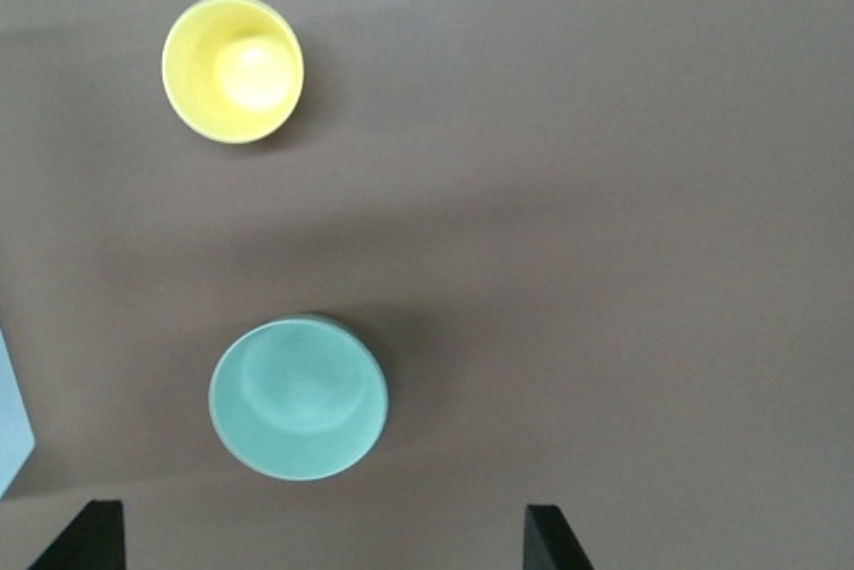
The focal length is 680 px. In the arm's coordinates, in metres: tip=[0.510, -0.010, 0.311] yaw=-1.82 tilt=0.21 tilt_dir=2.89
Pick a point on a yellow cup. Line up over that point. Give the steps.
Yellow cup: at (231, 49)
Where the gripper would land: (354, 214)
Error right in the image ≈ -0.076 m
Error up in the image ≈ 0.112 m
Image right, in the arm's axes = (cos(yaw), sin(yaw)) = (cos(-1.82), sin(-1.82)) = (-0.247, -0.969)
Image up, in the arm's axes = (-sin(yaw), cos(yaw)) = (0.969, -0.247)
Move = error right × image right + error up × image up = -0.076 × (-0.247, -0.969) + 0.112 × (0.969, -0.247) = (0.127, 0.046) m
Goal = tip + move = (0.510, -0.010) + (0.127, 0.046) = (0.637, 0.036) m
Length of the move = √(0.127² + 0.046²) = 0.135 m
Lined up before moving (within 0.02 m)? 0.135 ≥ 0.02, so no
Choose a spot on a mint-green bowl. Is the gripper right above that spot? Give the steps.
Mint-green bowl: at (297, 390)
Where the gripper would land: (354, 214)
Error right in the image ≈ -0.047 m
Error up in the image ≈ -0.136 m
Image right, in the arm's axes = (cos(yaw), sin(yaw)) = (cos(-1.82), sin(-1.82)) = (-0.247, -0.969)
Image up, in the arm's axes = (-sin(yaw), cos(yaw)) = (0.969, -0.247)
Move = error right × image right + error up × image up = -0.047 × (-0.247, -0.969) + (-0.136) × (0.969, -0.247) = (-0.120, 0.079) m
Goal = tip + move = (0.510, -0.010) + (-0.120, 0.079) = (0.390, 0.069) m
Length of the move = √((-0.120)² + 0.079²) = 0.144 m
Lined up (within 0.02 m)? 0.144 ≥ 0.02, so no
